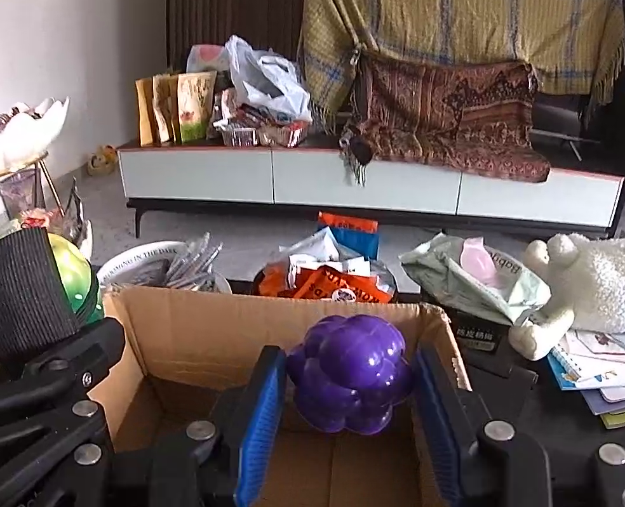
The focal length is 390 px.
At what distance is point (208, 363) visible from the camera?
267 millimetres

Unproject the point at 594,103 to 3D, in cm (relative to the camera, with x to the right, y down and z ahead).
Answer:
(110.1, -60.2, 116.6)

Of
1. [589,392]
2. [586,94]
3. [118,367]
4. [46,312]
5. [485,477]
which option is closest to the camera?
[485,477]

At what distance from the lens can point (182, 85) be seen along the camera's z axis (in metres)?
1.322

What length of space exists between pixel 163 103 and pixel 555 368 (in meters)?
1.533

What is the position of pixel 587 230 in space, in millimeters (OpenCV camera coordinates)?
(1044, -90, 1220)

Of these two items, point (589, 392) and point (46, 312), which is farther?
point (589, 392)

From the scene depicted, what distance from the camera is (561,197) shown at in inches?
46.73

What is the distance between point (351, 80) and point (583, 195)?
0.965 metres

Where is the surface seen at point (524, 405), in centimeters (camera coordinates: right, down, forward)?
(21.1, 15.6, 33.2)

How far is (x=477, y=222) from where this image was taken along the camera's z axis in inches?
51.10

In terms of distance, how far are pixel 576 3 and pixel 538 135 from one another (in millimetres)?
594

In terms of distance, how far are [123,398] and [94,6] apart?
3.170 metres

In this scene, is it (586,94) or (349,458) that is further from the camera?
(586,94)

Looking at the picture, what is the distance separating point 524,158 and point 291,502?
135.3 centimetres

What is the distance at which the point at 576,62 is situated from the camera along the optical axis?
3.682 feet

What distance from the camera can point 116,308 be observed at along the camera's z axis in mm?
257

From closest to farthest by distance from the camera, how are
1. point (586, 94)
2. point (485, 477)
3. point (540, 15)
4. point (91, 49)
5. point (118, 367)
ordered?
point (485, 477) < point (118, 367) < point (540, 15) < point (586, 94) < point (91, 49)

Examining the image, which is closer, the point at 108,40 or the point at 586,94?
the point at 586,94

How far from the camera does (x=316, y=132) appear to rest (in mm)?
1413

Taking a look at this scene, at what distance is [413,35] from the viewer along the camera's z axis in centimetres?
122.6

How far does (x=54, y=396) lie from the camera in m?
0.091

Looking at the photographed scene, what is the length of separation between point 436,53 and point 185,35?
3.613 ft
